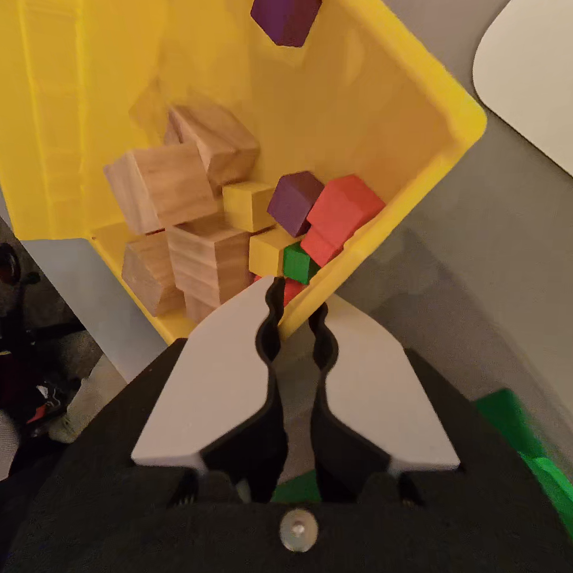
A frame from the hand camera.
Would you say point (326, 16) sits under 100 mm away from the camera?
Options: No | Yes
No
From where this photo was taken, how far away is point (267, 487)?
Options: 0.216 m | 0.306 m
0.306 m
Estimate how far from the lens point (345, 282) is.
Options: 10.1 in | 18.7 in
10.1 in
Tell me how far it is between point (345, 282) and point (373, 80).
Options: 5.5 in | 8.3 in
5.5 in
